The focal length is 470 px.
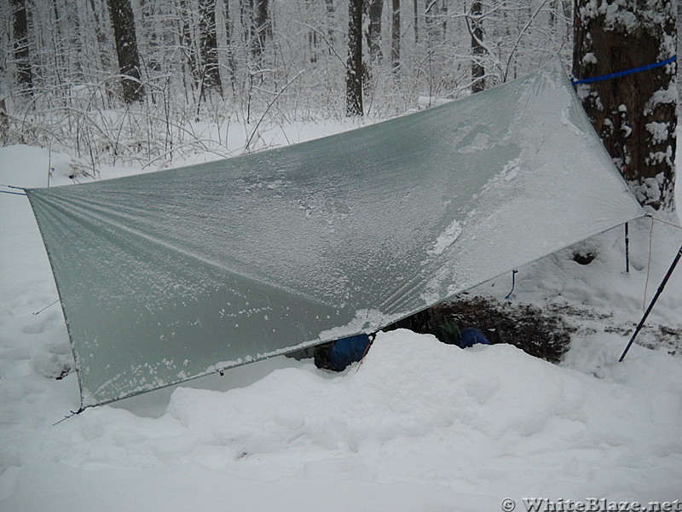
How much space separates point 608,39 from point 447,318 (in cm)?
189

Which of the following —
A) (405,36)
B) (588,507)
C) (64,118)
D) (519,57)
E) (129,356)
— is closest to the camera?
(588,507)

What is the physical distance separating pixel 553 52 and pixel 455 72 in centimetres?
286

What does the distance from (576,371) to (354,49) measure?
6301 millimetres

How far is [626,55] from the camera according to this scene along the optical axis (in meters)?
2.72

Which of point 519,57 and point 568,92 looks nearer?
point 568,92

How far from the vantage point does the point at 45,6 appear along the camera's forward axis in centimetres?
2167

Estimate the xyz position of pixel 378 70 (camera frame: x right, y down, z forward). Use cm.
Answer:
(85, -414, 1052)

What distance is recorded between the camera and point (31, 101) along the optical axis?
4730 millimetres

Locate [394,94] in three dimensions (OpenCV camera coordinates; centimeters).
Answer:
(92, -279, 815)

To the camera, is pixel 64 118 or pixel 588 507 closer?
pixel 588 507

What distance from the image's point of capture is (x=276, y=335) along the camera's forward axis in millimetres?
2197

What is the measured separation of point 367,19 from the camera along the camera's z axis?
35.2 feet

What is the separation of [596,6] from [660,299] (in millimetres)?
1738

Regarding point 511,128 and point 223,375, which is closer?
point 223,375

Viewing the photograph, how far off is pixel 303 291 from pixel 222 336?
0.43m

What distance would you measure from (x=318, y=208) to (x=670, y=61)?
2203 mm

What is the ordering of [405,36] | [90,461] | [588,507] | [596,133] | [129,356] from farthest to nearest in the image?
1. [405,36]
2. [596,133]
3. [129,356]
4. [90,461]
5. [588,507]

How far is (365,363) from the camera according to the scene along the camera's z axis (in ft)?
6.69

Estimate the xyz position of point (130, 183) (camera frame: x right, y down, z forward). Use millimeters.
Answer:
(-1075, -367, 2404)

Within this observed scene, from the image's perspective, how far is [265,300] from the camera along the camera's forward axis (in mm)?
2248

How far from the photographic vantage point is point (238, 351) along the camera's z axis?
7.02 feet

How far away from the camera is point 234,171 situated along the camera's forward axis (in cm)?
255
